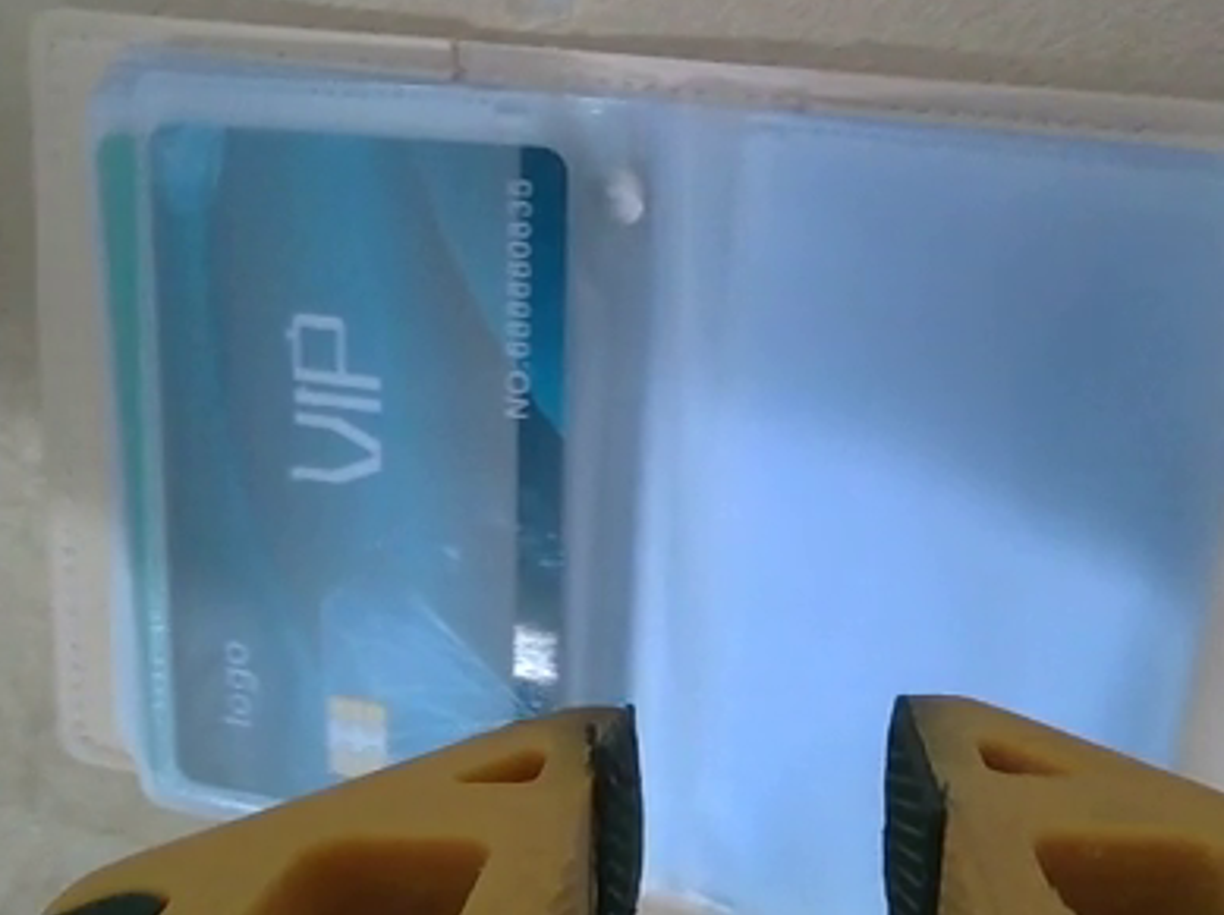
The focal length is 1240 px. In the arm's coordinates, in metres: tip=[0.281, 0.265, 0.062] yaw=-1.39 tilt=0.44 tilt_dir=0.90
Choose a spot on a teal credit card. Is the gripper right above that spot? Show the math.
Teal credit card: pixel (357, 444)
Spot straight below the gripper: (888, 562)
Error right in the image: about -0.063 m
Error up in the image: about 0.011 m
Image right, in the arm's axes = (cos(yaw), sin(yaw)) = (cos(-1.39), sin(-1.39)) = (0.180, -0.984)
Image up, in the arm's axes = (-sin(yaw), cos(yaw)) = (0.984, 0.180)
Move = error right * image right + error up * image up = -0.063 * (0.180, -0.984) + 0.011 * (0.984, 0.180) = (-0.001, 0.064) m
Target = tip + move = (0.281, 0.265) + (-0.001, 0.064) = (0.280, 0.329) m
Distance to move = sqrt((-0.001)^2 + 0.064^2) = 0.064 m
Lined up (within 0.02 m)? 0.064 >= 0.02, so no
